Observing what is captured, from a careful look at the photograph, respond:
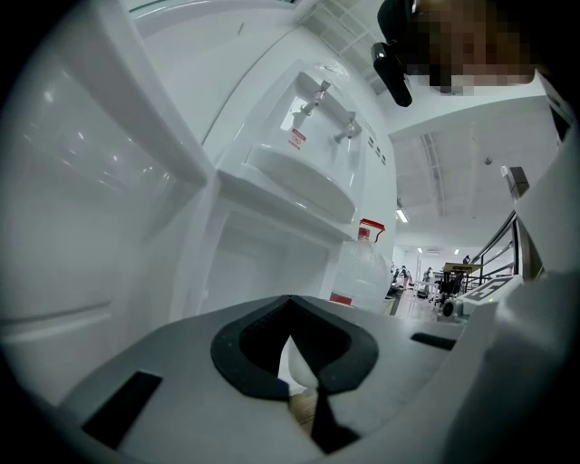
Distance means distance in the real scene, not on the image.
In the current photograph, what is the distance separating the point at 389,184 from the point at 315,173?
138.4 centimetres

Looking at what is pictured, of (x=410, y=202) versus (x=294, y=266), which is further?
(x=410, y=202)

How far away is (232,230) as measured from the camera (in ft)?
1.102

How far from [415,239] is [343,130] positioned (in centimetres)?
657.8

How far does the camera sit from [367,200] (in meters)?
0.839

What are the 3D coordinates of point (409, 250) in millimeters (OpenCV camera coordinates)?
(5295, 904, 4819)

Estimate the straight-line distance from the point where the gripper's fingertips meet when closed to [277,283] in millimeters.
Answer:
307

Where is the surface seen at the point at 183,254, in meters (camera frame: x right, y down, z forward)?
(-0.114, 0.026, 0.126)

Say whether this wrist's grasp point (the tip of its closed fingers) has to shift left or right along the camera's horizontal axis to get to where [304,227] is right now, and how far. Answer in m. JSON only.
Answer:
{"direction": "right", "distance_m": 0.023}

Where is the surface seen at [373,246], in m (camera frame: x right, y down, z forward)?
(0.314, 0.062, 0.454)

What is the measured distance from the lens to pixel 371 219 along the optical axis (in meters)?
0.856

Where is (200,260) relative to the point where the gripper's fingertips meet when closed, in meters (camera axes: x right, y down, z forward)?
(-0.125, -0.012, 0.053)

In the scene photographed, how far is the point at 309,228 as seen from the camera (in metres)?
0.259

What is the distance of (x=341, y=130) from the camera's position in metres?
0.320

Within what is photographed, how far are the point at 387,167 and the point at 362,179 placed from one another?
1268 millimetres

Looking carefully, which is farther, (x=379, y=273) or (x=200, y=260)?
(x=379, y=273)

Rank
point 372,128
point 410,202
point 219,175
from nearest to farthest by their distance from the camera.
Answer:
point 219,175 < point 372,128 < point 410,202

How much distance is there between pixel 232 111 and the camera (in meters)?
0.371

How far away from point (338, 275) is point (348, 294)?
6.9 cm

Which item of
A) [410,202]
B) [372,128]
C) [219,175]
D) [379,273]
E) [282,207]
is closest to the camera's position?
[219,175]

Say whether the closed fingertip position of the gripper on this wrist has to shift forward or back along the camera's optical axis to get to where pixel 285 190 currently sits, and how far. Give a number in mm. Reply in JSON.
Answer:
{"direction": "forward", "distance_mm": 73}

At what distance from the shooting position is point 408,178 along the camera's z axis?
9.750 feet

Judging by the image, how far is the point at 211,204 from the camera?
0.517ft

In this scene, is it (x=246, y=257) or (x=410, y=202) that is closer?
(x=246, y=257)

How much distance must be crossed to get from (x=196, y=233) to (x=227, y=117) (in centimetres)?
45.8

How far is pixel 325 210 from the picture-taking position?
22.3 cm

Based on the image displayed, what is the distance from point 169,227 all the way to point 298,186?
0.165 meters
